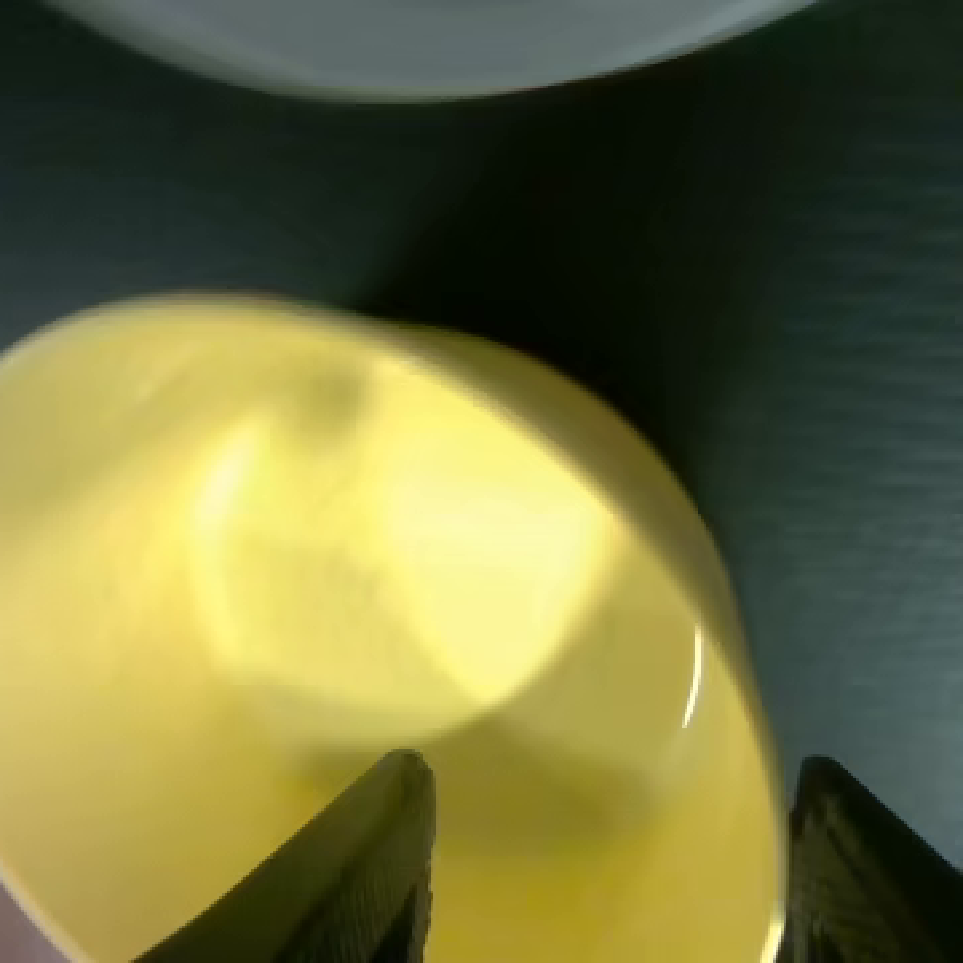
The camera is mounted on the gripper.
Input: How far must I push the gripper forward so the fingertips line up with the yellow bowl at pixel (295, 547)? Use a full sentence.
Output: Along the tool axis, the yellow bowl at pixel (295, 547) sits beyond the tool tip by 51 millimetres.
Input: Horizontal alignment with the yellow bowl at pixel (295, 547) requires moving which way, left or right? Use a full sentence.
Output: To bring the tool in line with the yellow bowl at pixel (295, 547), nudge it left.
